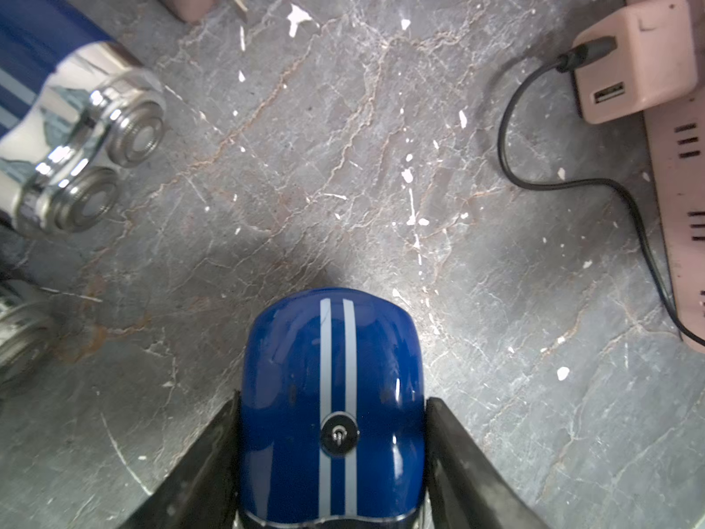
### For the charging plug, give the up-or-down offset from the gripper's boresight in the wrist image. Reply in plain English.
In the gripper frame, the vertical correction needed to align with the charging plug is 97mm up.

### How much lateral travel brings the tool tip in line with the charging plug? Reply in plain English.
The lateral move that lines the hand up with the charging plug is 135mm to the right.

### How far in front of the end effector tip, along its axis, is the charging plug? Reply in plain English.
The axial distance from the jaws to the charging plug is 79mm.

